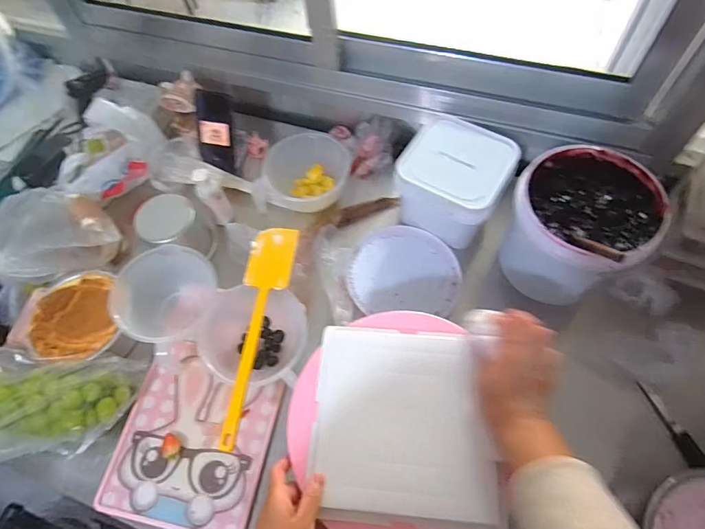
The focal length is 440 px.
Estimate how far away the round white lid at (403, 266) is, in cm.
77.6
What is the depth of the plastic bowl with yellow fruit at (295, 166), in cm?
82.6
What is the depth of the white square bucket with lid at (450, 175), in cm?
77.3
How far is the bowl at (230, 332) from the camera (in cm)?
68.1
